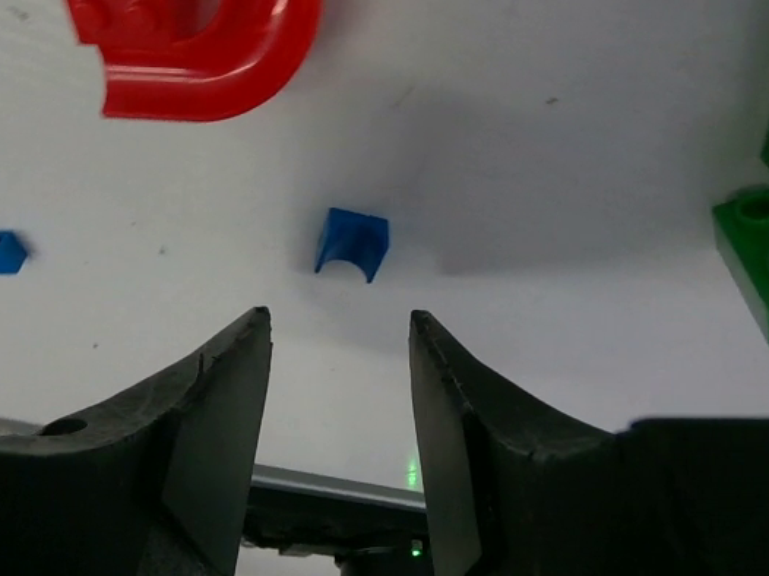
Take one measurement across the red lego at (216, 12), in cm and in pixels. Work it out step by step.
Actual size ≈ 3.8 cm
Edges: (70, 12), (319, 12)
Size in pixels = 319 - 70 = 249 px
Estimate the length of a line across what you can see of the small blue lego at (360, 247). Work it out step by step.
Actual size ≈ 1.7 cm
Edges: (321, 239), (385, 253)
Size in pixels = sqrt((385 - 321)^2 + (253 - 239)^2) = 66 px
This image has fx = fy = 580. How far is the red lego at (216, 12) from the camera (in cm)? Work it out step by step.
Depth = focal length * actual size / size in pixels = 580 * 3.8 / 249 = 8.9 cm
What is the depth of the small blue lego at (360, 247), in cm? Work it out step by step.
Depth = focal length * actual size / size in pixels = 580 * 1.7 / 66 = 14.9 cm
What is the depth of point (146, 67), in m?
0.098
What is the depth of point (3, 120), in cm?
12.6
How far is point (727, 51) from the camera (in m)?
0.111
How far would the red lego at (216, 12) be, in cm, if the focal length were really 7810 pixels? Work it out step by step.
Depth = focal length * actual size / size in pixels = 7810 * 3.8 / 249 = 119.2 cm
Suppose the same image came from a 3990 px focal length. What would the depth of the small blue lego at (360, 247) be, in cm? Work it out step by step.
Depth = focal length * actual size / size in pixels = 3990 * 1.7 / 66 = 102.8 cm
